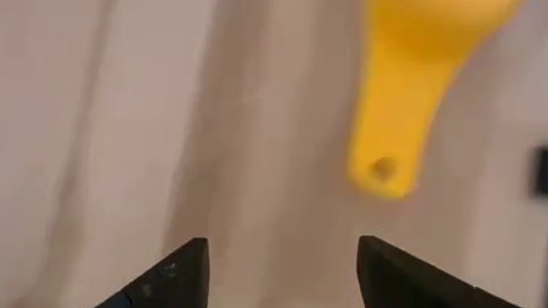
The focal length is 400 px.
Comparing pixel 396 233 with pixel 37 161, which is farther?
pixel 396 233

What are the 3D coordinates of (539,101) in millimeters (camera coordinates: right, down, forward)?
(128, -25, 205)

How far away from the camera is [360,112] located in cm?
17.8

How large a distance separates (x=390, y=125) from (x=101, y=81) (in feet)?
0.410

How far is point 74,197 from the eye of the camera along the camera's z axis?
163 millimetres

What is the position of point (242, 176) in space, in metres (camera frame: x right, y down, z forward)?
(-0.014, 0.010, 0.177)

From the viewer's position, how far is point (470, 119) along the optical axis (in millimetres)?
198

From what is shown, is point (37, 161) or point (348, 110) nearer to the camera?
point (37, 161)

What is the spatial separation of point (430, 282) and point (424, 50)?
130mm

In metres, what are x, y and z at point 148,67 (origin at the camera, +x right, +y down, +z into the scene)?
(-0.054, -0.037, 0.173)

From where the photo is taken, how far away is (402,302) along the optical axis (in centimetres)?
8.0

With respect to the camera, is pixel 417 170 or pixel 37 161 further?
pixel 417 170

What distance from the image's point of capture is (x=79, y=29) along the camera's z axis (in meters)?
0.170

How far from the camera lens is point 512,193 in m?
0.199

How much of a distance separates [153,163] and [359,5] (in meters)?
0.117

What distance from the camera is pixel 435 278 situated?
78 mm

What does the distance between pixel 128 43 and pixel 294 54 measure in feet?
0.237

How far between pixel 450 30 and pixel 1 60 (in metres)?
0.186

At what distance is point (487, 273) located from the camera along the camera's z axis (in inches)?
7.63

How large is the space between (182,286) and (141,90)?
0.389 ft

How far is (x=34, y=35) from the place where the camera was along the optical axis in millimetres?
166
